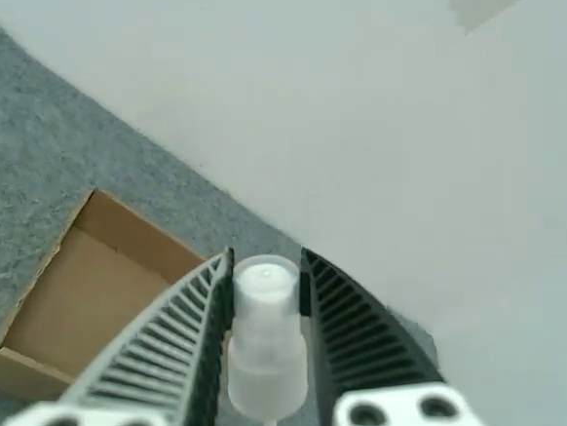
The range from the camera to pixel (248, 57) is 0.462 meters.
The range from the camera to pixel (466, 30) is 0.432 meters.
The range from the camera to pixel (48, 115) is 0.422 meters.
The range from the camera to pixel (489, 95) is 0.478 meters.
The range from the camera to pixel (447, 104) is 0.490 meters.
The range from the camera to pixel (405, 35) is 0.438 meters.
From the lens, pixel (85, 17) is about 0.453 meters away.
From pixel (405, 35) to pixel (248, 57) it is 0.160 meters.
